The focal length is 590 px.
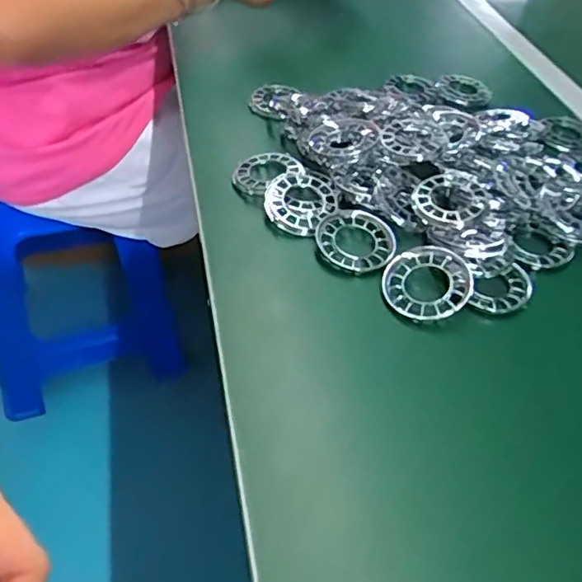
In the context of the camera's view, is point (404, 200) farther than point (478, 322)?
Yes

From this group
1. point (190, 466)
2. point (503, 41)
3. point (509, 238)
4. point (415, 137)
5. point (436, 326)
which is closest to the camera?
point (436, 326)

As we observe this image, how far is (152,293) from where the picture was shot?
1.185m

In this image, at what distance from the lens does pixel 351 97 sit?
0.565 m

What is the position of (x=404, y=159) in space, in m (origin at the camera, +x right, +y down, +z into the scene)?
(0.093, -0.108, 0.484)

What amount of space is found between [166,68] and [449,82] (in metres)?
0.395

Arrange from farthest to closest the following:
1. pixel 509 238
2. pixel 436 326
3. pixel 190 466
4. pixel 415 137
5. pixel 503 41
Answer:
1. pixel 190 466
2. pixel 503 41
3. pixel 415 137
4. pixel 509 238
5. pixel 436 326

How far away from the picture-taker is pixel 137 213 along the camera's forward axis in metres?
0.868

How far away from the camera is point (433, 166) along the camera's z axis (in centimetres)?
48.6

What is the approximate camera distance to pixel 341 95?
1.872ft

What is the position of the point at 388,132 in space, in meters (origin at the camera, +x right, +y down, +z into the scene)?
(0.084, -0.137, 0.509)

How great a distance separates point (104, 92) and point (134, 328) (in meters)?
0.553

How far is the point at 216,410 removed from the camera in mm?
1166

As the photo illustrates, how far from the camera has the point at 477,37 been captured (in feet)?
2.456

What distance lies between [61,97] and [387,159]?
1.519 feet

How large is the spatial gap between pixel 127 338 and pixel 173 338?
0.094 meters

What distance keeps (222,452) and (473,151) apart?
83.2 centimetres

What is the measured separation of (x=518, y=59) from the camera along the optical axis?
72.0 cm

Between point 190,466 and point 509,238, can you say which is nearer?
point 509,238

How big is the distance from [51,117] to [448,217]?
1.769ft

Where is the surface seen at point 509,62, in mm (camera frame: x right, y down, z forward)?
(273, -287, 737)

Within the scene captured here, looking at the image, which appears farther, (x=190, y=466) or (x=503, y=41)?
(x=190, y=466)

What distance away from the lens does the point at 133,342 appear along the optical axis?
3.931 ft
